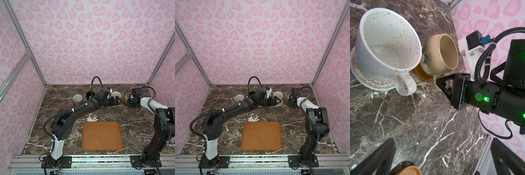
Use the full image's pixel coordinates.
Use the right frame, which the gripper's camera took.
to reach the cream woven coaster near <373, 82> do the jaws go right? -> Nope.
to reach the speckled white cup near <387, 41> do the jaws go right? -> Nope.
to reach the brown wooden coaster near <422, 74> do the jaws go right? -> Nope.
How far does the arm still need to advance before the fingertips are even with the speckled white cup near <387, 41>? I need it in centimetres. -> 17.1 cm.
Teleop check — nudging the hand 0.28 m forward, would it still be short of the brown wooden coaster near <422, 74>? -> Nope.
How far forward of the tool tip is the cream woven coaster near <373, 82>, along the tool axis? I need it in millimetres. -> 125 mm.
